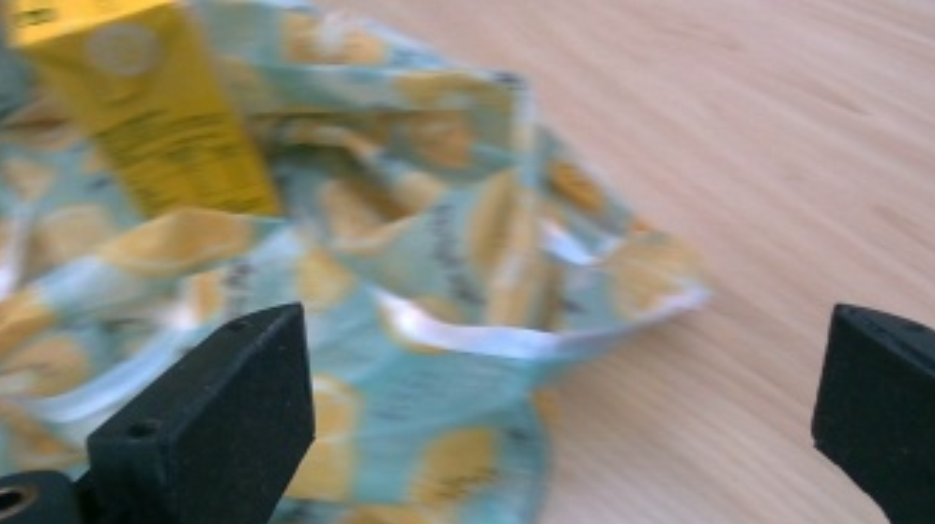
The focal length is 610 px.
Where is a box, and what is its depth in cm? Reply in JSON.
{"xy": [139, 83], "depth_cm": 16.9}
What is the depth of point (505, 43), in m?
0.326
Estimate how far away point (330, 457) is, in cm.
16.5
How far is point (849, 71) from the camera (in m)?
0.309
